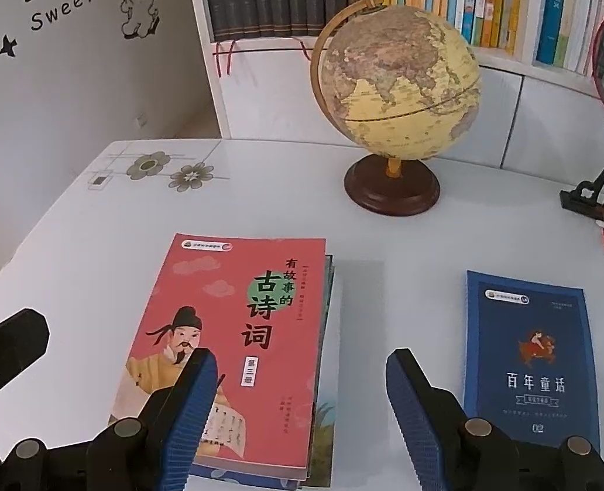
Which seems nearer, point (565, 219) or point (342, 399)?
point (342, 399)

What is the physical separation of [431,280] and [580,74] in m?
0.436

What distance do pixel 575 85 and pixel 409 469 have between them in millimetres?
556

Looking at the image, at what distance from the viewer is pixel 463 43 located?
0.314m

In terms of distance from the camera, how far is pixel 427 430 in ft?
0.241

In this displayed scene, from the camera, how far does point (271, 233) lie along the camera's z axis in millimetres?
460

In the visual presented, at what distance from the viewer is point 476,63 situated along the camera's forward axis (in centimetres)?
32.8

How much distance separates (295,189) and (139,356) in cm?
32.4

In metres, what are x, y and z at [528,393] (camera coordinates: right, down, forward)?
(0.221, 0.140, 0.278)

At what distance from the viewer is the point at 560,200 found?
472 mm

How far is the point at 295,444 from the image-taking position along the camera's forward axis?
0.231 metres

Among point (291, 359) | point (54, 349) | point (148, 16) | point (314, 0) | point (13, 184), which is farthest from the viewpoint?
point (148, 16)

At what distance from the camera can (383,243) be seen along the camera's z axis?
17.12 inches

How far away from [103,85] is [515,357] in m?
1.952

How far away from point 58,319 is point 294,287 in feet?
1.046

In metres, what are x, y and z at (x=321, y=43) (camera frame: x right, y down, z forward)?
(0.023, -0.240, 0.380)

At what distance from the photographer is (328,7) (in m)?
0.441

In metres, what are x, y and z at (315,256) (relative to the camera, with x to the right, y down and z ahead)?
(0.013, 0.011, 0.353)

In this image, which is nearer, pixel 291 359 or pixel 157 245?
pixel 291 359

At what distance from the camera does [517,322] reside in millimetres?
333

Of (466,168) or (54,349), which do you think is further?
(466,168)

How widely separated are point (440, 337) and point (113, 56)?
6.441 ft

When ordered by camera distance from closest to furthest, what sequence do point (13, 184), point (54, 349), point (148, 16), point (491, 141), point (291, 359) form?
point (291, 359), point (54, 349), point (491, 141), point (13, 184), point (148, 16)
